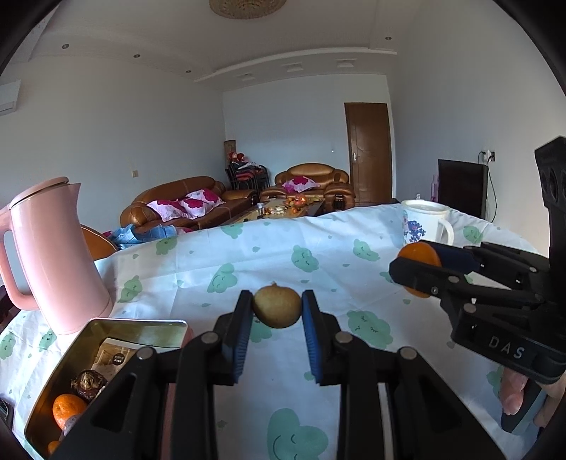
- object width the small brown fruit at (x=276, y=304): 25 millimeters
- dist the small brown fruit at (x=276, y=304) to the mug at (x=425, y=221): 342 millimeters
- deeper of the small brown fruit at (x=276, y=304) and the mug: The mug
